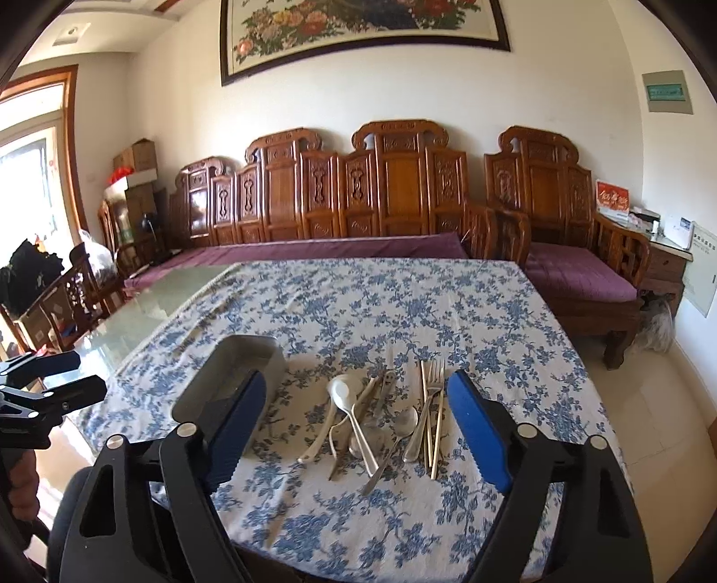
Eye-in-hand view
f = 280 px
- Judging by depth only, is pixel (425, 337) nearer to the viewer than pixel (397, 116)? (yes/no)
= yes
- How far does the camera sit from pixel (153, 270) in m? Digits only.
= 1.434
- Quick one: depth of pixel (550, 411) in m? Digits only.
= 0.311
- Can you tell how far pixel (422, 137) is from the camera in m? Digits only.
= 1.251
